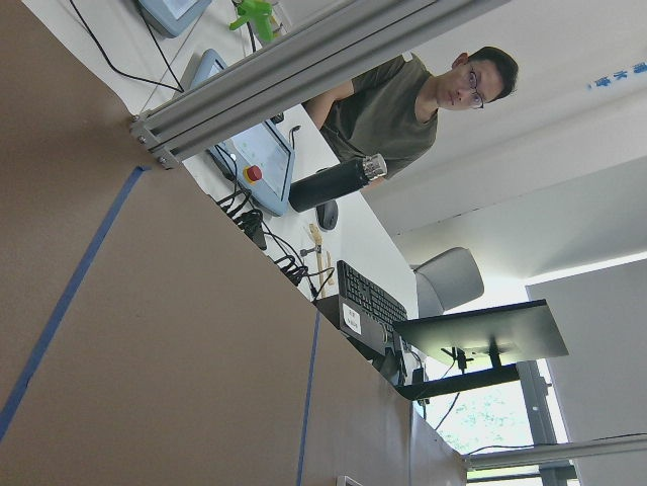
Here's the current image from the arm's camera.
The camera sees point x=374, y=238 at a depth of 1.52 m.
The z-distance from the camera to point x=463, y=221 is 2.36 m.
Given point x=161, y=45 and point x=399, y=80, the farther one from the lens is point x=399, y=80.
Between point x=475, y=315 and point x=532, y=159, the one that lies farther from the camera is point x=532, y=159.
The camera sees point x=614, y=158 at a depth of 2.06 m.
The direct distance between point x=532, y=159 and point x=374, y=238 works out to 1.21 m.
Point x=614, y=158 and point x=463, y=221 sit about 0.70 m from each other.
